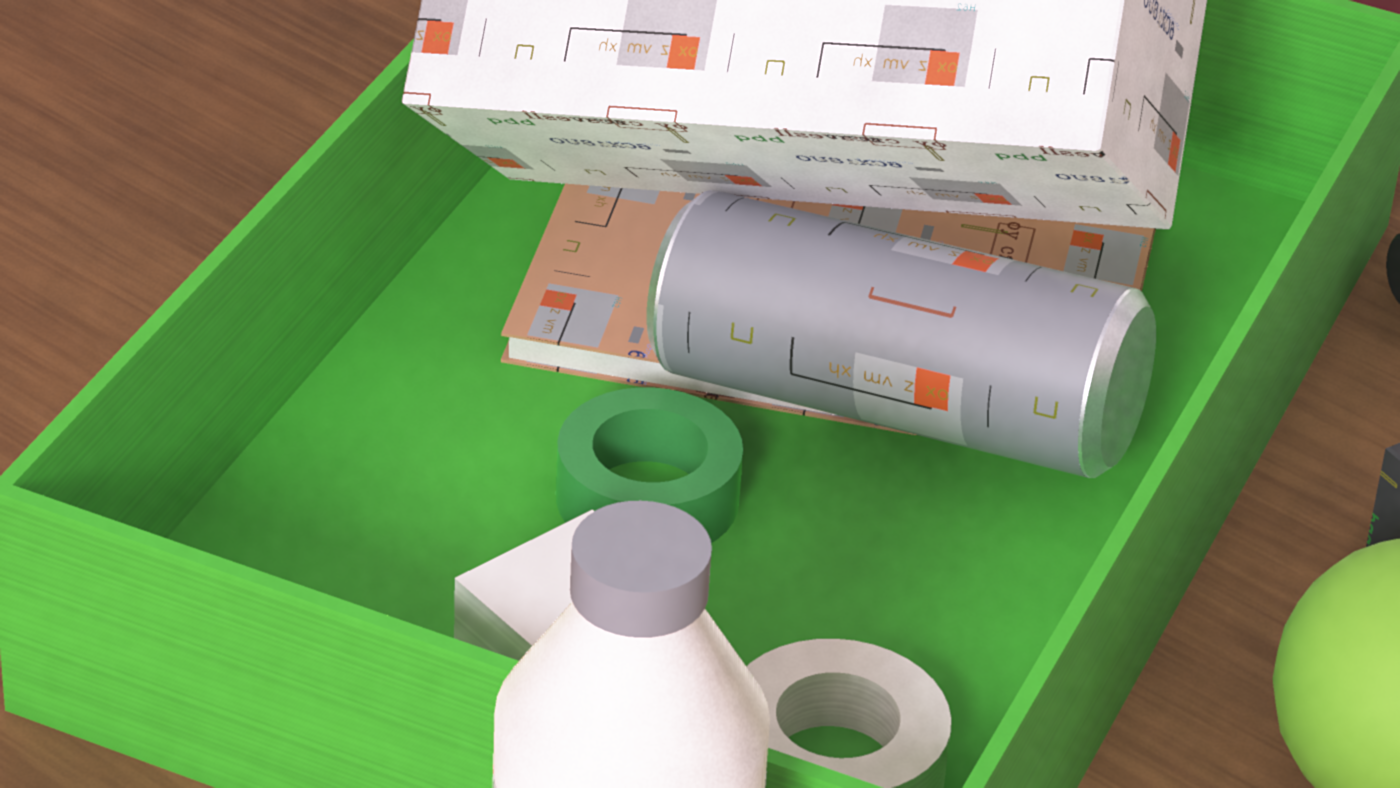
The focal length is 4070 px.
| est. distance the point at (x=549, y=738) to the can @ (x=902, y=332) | 25.3 cm |
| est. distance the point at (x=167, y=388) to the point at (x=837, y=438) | 19.6 cm |
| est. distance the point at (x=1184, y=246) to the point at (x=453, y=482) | 25.0 cm |
